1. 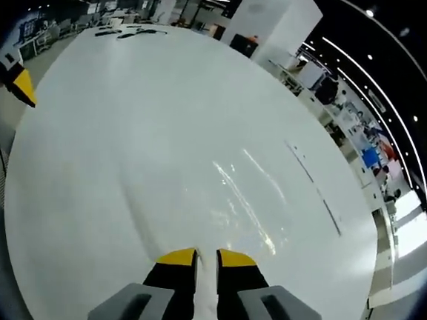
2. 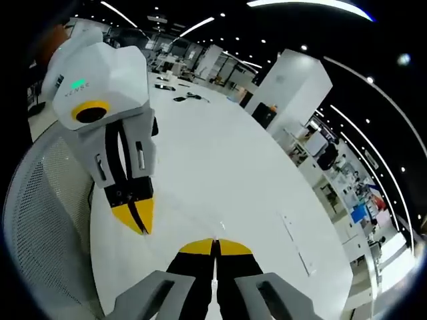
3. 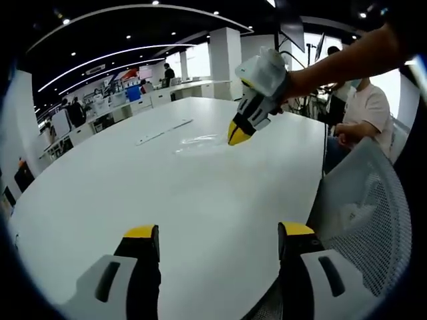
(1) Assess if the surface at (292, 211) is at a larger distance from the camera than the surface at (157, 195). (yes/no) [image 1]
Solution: Yes
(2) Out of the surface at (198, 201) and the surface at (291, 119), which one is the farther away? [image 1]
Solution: The surface at (291, 119)
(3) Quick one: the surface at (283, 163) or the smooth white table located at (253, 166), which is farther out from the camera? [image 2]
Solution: The surface at (283, 163)
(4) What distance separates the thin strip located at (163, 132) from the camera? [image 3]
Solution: 22.8 in
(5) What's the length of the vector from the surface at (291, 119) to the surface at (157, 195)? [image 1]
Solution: 21.8 in
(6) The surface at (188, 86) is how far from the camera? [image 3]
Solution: 112.7 in
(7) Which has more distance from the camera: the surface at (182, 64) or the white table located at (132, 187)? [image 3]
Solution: The surface at (182, 64)
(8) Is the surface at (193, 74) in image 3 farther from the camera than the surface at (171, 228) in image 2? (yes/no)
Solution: Yes
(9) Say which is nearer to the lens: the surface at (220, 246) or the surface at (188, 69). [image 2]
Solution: The surface at (220, 246)
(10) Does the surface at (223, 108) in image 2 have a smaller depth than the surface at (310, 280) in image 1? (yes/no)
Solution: No
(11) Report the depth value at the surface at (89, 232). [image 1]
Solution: 4.4 in
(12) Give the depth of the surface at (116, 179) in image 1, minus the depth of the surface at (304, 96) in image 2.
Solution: -70.9 in
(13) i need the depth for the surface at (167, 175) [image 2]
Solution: 14.6 in
